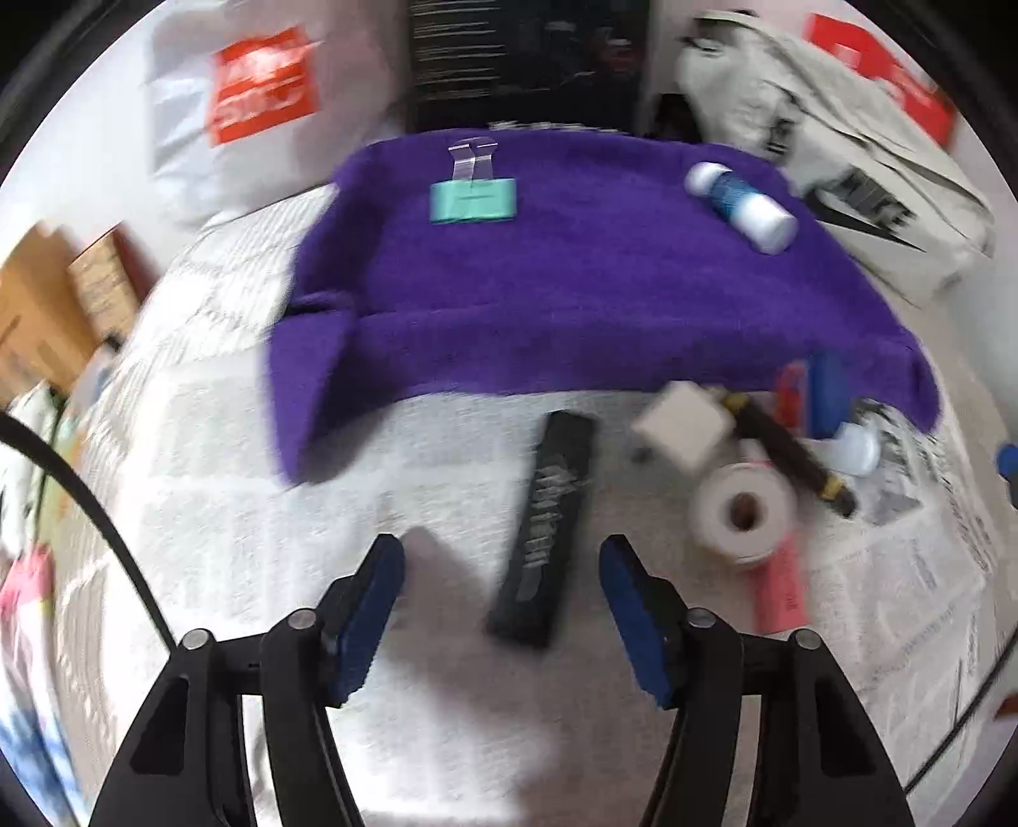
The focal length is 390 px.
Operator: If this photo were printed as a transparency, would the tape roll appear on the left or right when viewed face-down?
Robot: left
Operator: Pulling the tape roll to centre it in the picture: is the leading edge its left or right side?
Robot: left
